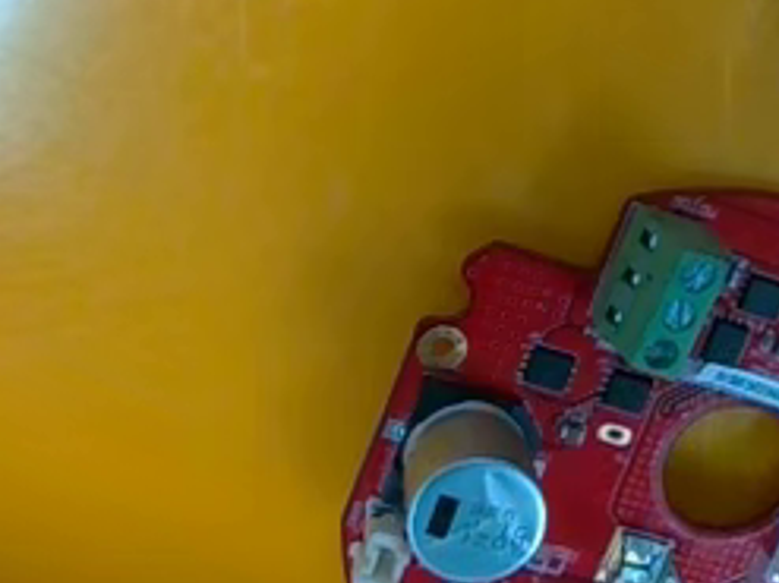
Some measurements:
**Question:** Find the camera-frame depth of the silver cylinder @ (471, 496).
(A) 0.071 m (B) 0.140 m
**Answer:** (B) 0.140 m

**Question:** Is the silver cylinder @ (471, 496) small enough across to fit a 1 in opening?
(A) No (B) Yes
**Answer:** (B) Yes

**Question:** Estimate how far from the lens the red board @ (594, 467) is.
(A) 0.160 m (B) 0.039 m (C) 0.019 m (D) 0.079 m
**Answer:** (A) 0.160 m

